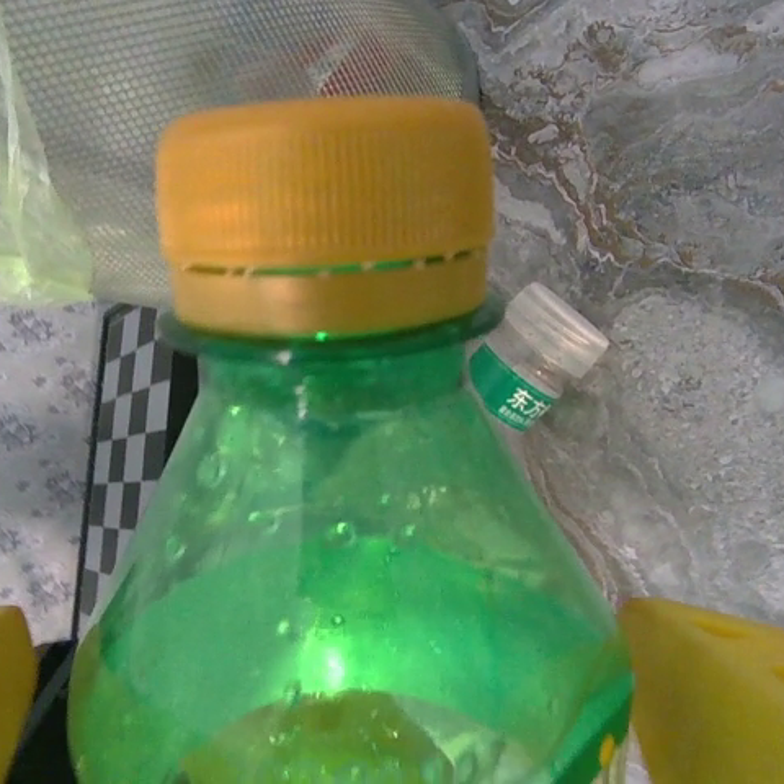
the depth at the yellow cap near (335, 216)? approx. 7.0 cm
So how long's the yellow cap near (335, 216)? approx. 4.2 cm
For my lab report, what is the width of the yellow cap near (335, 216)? approx. 2.6 cm
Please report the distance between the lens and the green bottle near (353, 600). approx. 7.6 cm
